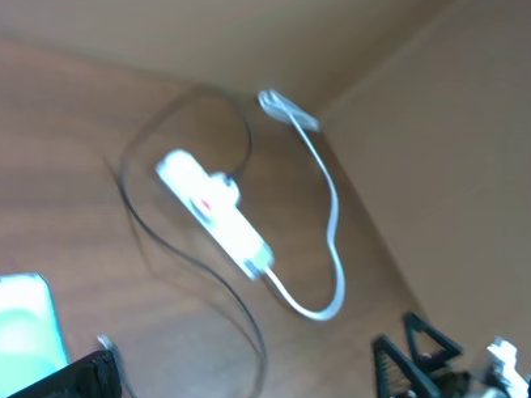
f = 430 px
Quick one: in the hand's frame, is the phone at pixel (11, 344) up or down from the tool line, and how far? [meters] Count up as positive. -0.172
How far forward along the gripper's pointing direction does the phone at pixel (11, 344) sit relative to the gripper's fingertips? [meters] 0.196
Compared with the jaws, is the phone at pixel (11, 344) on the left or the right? left
